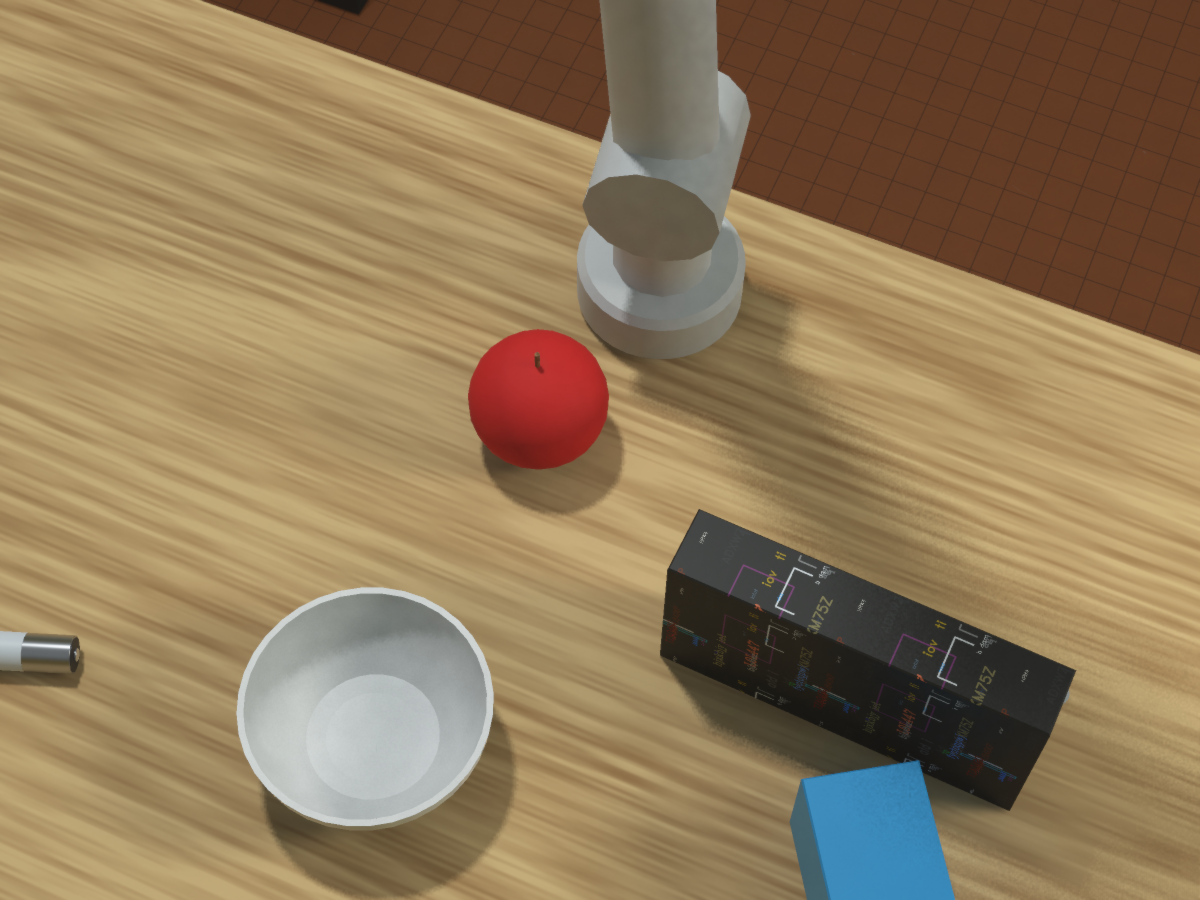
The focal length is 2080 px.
For this image, determine the depth of the bowl at [365, 708]. (Unit: millimeters)
973 mm.
How far does the battery at [39, 652] lie from the point of view of this shot? (Unit: millimeters)
970 mm.
does the box at [860, 659] exceed 2100 mm in distance from the camera
(yes/no)
No.
The surface at [1056, 667] — depth? (Unit: millimeters)
888 mm.
